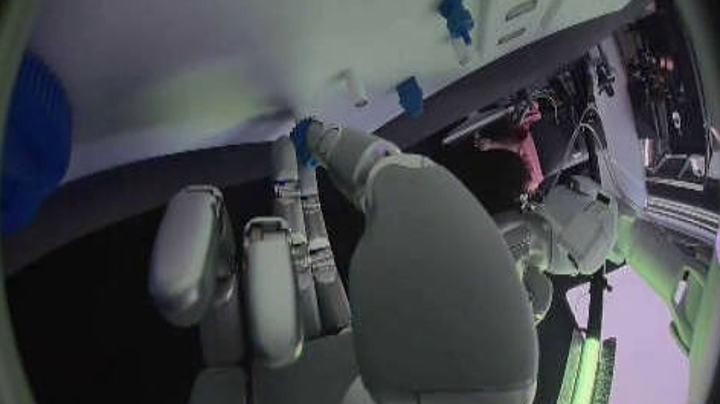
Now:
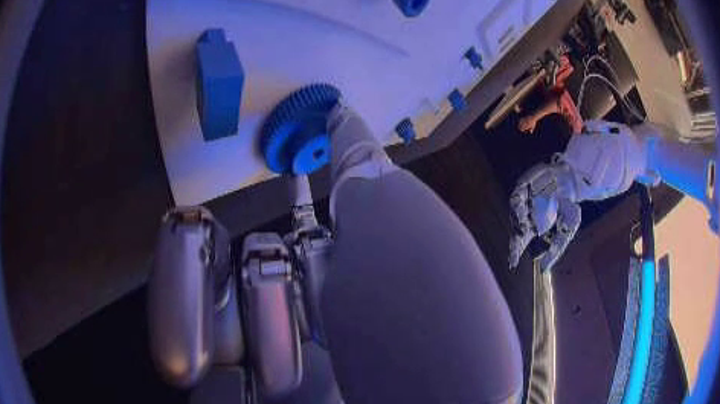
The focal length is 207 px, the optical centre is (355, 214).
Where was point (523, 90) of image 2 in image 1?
[487, 120]
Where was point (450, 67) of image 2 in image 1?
[406, 17]
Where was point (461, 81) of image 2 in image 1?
[424, 66]
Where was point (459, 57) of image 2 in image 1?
[429, 1]
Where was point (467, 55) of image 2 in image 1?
[445, 7]
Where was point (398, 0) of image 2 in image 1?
moved
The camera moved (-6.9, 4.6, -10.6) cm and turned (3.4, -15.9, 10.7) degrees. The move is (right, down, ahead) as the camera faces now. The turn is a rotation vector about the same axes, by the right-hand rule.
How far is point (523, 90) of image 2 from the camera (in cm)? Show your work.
In image 1: (487, 120)
Lens distortion: too large to triangulate
Estimated depth ≈ 106.0 cm
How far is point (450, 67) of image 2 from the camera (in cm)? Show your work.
In image 1: (406, 17)
Lens distortion: too large to triangulate
Estimated depth ≈ 19.1 cm
